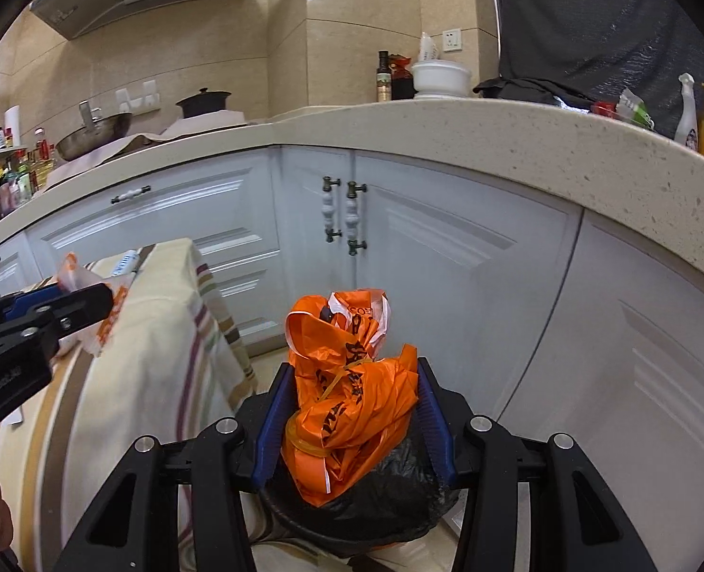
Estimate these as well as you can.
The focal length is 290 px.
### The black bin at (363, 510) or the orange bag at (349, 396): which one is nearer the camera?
the orange bag

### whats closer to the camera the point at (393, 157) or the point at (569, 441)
the point at (569, 441)

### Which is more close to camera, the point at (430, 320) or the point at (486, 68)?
the point at (430, 320)

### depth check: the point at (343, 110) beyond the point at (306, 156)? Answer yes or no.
no

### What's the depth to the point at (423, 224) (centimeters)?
32.9 cm

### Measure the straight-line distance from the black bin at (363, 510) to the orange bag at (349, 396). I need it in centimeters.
32.6 cm

